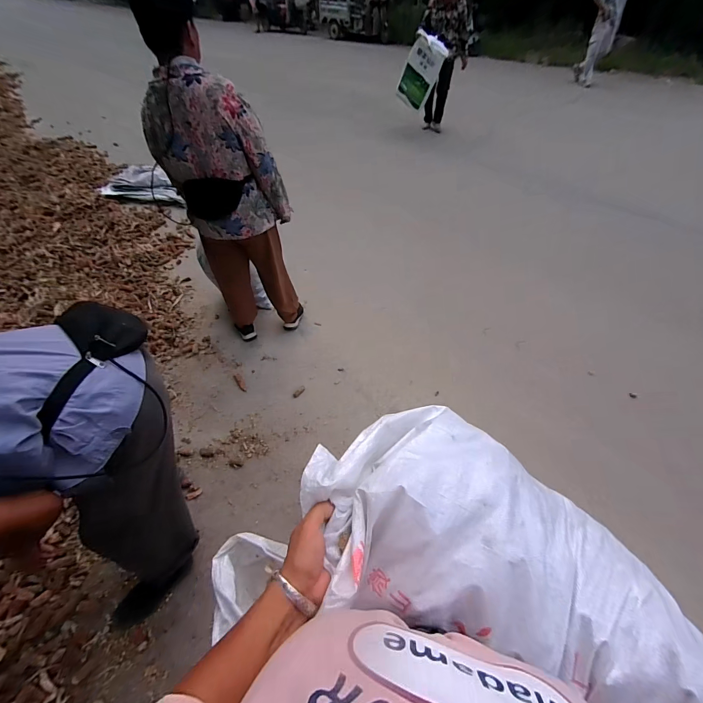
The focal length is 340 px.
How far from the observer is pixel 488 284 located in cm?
228.0

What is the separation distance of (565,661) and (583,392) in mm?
1803

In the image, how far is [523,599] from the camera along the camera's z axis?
39.7 cm

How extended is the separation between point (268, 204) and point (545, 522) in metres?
1.489

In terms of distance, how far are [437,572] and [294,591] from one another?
0.550 feet

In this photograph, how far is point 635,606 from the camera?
408mm

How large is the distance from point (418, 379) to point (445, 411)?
1234mm

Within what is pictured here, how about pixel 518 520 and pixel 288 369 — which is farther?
pixel 288 369

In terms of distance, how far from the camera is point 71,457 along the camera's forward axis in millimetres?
658

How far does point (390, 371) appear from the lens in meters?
1.862

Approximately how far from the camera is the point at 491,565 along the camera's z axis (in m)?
0.397

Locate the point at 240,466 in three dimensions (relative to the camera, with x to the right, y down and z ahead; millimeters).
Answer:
(-489, 506, 1489)

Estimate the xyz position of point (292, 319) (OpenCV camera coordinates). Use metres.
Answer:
(-0.354, -0.191, 2.032)

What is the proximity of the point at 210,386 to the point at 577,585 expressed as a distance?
5.558 feet

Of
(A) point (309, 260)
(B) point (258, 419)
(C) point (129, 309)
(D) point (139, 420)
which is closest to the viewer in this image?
(D) point (139, 420)

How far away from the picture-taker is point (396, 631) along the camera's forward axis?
0.276m

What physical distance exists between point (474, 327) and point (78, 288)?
260.0 cm

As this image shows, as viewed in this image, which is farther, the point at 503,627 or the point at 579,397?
the point at 579,397

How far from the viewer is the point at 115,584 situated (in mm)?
1213

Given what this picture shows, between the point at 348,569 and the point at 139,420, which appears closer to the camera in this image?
the point at 348,569

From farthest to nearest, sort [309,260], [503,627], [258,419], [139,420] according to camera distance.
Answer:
[309,260]
[258,419]
[139,420]
[503,627]

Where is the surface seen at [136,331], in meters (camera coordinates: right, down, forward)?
(-0.493, -0.047, 0.776)

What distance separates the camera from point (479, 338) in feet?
7.426
